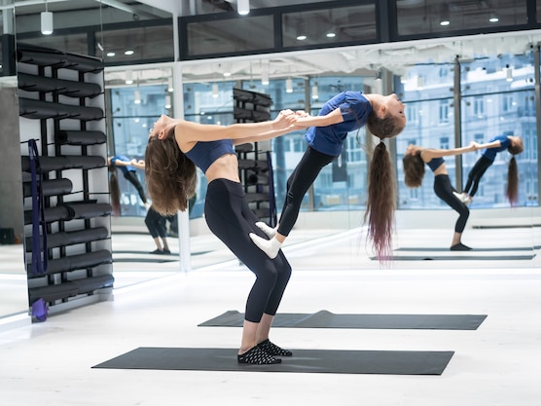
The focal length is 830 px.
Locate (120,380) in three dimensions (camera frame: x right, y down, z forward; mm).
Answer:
(-823, 969, 4541)

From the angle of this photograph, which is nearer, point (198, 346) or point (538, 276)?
point (198, 346)

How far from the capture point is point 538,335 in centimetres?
532

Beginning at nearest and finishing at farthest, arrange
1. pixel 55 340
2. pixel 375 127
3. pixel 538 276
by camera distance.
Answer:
pixel 375 127
pixel 55 340
pixel 538 276

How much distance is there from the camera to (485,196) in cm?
853

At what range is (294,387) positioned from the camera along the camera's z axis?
13.9 feet

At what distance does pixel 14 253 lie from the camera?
6.24m

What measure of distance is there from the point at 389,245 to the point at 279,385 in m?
1.09

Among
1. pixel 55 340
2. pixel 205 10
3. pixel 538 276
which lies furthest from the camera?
pixel 205 10

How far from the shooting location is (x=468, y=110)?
28.0ft

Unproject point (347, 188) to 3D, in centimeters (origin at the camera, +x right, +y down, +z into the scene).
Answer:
(85, -16, 912)

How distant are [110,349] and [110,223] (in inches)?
91.5

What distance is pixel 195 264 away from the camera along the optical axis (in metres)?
9.30

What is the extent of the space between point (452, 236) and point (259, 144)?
232cm

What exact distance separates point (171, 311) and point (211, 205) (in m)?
2.46

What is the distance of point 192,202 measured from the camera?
9.25m

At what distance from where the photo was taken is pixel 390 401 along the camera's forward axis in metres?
3.88

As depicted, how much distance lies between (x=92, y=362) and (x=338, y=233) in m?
4.48

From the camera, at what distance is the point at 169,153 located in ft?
15.7

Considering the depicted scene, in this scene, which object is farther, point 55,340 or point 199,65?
point 199,65

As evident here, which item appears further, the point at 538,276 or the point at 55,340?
the point at 538,276

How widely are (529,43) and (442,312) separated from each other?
3.37m

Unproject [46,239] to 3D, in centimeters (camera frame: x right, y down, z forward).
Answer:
(-175, 28, 647)
